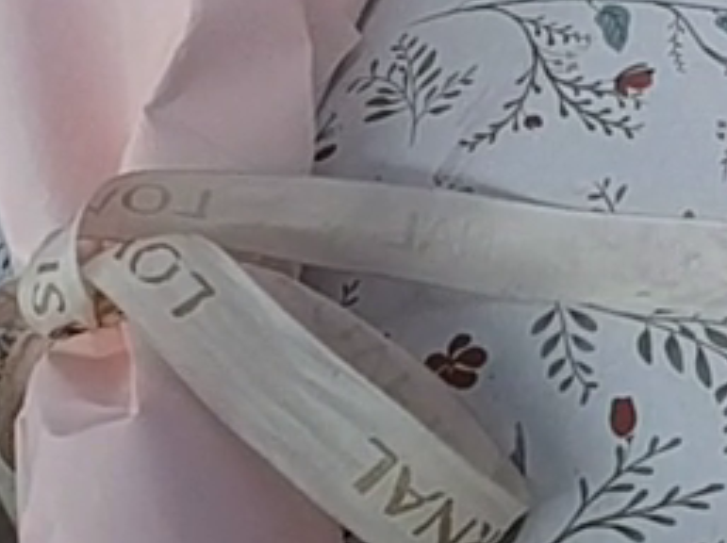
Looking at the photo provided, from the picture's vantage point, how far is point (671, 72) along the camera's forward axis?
0.246 meters

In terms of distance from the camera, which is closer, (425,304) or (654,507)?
(654,507)

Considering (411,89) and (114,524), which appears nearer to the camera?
(114,524)

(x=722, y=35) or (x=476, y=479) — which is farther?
(x=722, y=35)

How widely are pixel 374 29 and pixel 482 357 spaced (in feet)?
0.515

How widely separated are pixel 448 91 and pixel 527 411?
0.121 metres

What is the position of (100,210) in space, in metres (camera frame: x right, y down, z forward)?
(-0.059, -0.014, 0.210)

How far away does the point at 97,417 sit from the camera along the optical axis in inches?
7.13

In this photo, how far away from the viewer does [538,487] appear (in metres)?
0.197

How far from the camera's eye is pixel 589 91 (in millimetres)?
259

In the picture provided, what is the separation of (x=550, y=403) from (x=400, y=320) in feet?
0.177

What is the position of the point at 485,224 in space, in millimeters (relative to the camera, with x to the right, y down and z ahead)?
(30, -12, 238)

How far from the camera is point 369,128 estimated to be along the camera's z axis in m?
0.305

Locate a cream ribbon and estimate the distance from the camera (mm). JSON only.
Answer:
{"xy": [442, 255], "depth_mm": 237}

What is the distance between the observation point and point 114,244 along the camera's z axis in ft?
0.656

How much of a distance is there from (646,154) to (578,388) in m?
0.067

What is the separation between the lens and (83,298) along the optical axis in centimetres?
19.7

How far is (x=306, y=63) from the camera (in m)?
0.265
